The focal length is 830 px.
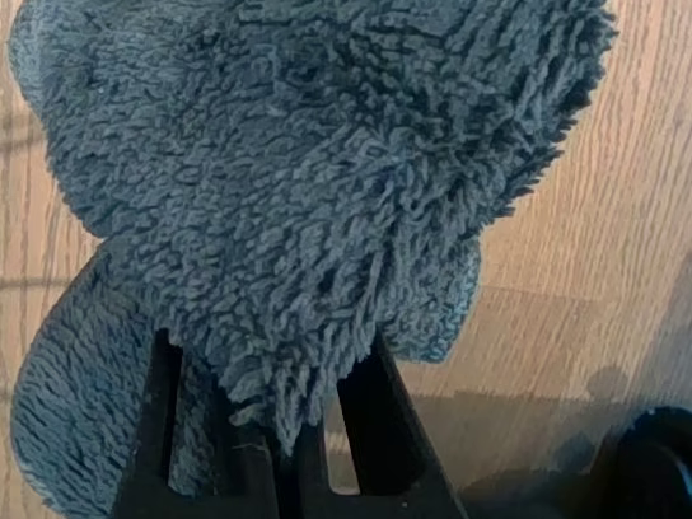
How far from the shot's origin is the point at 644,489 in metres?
0.56

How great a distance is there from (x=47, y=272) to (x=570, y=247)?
323 millimetres

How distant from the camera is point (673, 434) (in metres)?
0.55

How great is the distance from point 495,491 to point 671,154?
259mm

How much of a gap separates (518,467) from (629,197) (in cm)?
20.6

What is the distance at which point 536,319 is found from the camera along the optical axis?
56.6cm

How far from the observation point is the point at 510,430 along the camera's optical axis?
60.2cm

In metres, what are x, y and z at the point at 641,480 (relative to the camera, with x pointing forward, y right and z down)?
(0.561, 0.180, 0.139)

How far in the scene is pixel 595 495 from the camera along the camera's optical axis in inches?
25.06

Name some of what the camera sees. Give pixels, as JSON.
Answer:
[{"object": "cloth", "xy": [311, 94]}]

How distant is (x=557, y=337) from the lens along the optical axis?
0.57 meters

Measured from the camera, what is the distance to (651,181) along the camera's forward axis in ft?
1.76

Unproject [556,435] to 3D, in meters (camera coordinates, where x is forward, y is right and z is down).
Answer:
(0.610, 0.141, 0.122)

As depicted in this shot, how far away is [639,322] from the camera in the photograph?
57.9cm
